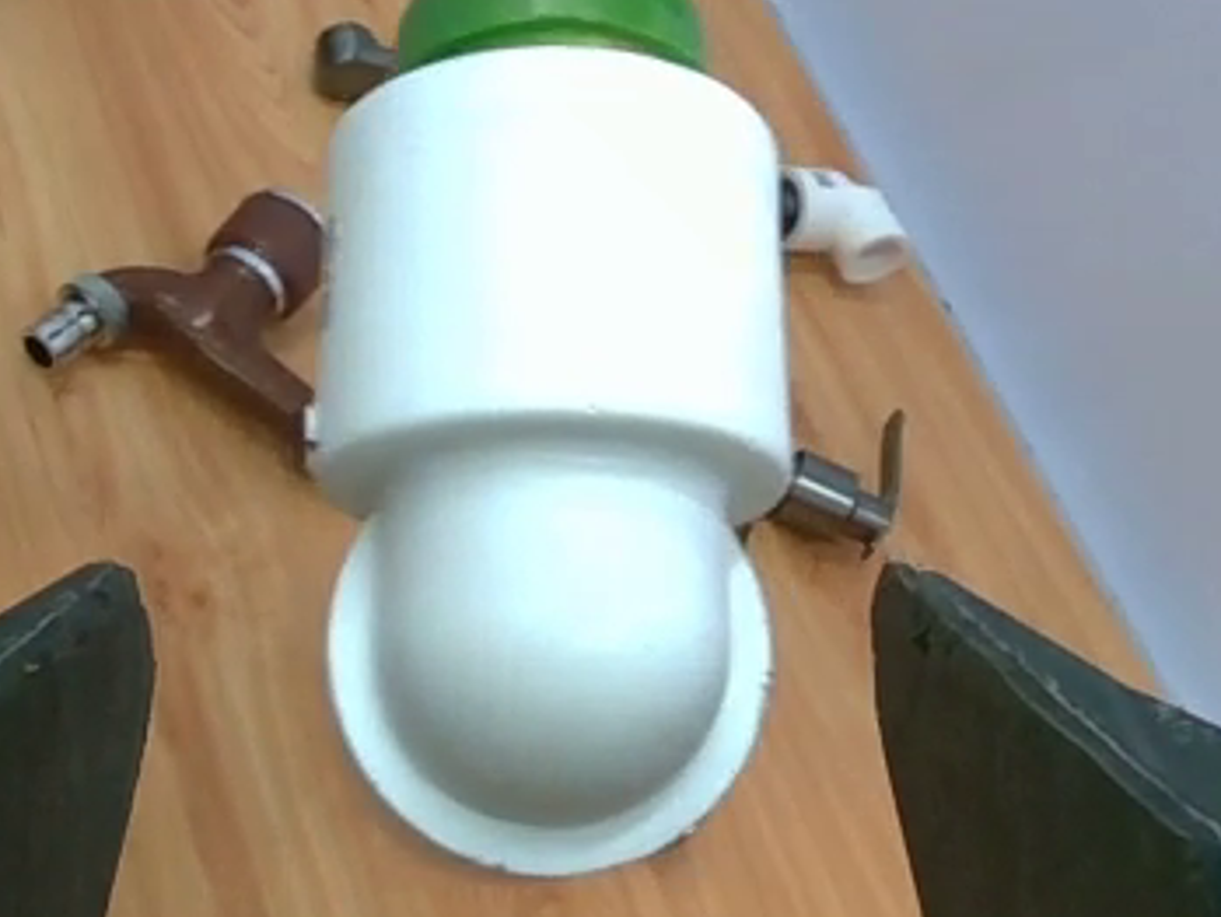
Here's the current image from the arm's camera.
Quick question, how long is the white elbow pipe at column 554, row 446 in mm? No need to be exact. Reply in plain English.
Around 60 mm, longest side.
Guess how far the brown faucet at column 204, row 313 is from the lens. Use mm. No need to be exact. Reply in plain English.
About 471 mm.
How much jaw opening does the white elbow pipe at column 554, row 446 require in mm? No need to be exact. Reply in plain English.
Maybe 35 mm.
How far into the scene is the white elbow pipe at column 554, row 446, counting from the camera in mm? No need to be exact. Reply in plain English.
105 mm or so.
